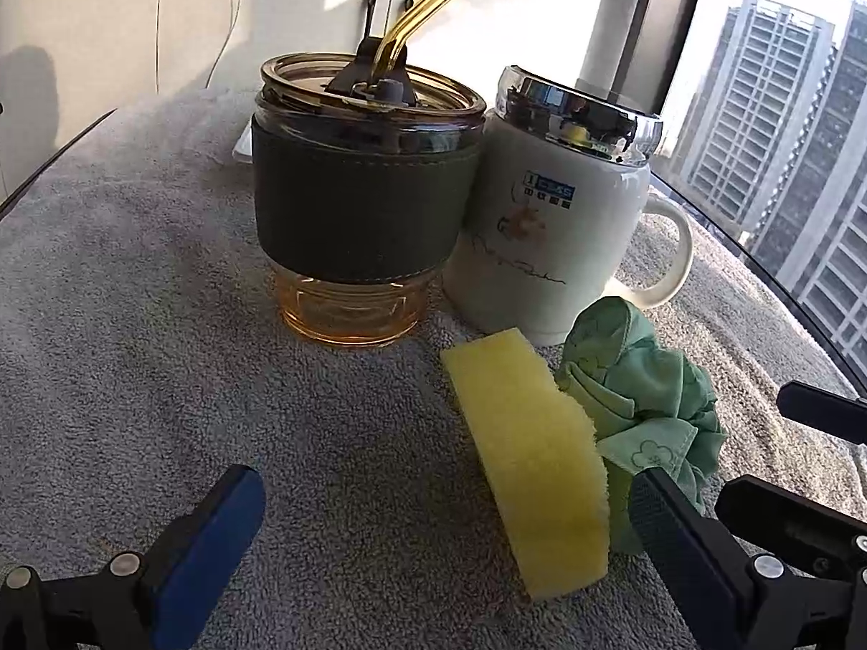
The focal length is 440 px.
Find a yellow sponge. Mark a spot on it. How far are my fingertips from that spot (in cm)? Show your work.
Where the fingertips would meet: at (443, 459), depth ≈ 13.1 cm
Yellow sponge: at (533, 435), depth ≈ 9.9 cm
Forward = object depth − fingertip depth = 9.9 − 13.1 = -3.2 cm
Right of the fingertips ≈ 2.1 cm
Down from the fingertips ≈ -1.4 cm
Distance = √(forward² + right² + down²) = √((-3.2)² + 2.1² + (-1.4)²) = 4.1 cm
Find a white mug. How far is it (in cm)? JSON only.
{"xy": [556, 202], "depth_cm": 16.4}
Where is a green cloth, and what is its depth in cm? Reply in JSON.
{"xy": [648, 399], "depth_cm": 13.1}
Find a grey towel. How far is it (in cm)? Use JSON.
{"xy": [110, 354], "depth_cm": 15.8}
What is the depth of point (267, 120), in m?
0.124
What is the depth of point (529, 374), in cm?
11.6
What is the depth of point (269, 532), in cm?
12.5
